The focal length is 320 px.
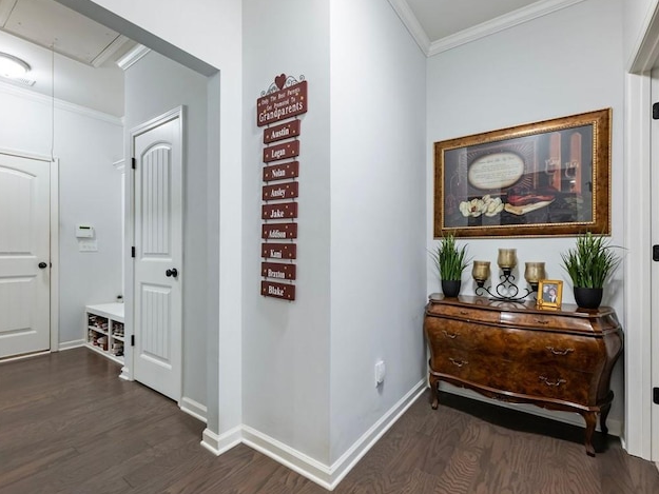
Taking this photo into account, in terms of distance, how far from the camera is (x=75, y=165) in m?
3.78

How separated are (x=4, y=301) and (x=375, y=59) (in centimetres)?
416

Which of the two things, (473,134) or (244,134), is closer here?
(244,134)

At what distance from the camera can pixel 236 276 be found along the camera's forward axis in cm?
189

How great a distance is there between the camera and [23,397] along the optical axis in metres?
2.45

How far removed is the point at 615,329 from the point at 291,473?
1.86 metres

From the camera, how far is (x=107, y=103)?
377 centimetres

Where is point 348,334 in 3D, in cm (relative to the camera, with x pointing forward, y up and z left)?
(167, -45, -10)

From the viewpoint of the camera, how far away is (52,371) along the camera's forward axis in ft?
9.84

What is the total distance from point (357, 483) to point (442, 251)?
1.58 m

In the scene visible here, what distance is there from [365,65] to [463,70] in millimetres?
1109

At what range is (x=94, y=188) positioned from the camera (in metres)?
3.94

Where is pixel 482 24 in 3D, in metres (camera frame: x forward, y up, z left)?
(2.33, 1.62, -1.12)

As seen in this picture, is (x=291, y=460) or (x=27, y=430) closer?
(x=291, y=460)

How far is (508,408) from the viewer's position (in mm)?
2247

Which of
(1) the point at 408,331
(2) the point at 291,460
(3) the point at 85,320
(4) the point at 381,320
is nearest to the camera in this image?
(2) the point at 291,460

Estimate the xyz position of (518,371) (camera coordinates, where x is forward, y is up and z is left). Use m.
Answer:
(1.88, -0.73, -1.11)

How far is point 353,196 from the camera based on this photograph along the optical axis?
1.70 m

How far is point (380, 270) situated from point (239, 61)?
150 centimetres

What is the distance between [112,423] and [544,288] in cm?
285

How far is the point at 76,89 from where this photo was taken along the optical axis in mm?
3437

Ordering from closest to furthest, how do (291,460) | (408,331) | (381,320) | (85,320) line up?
1. (291,460)
2. (381,320)
3. (408,331)
4. (85,320)

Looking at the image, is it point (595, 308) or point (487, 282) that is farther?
point (487, 282)
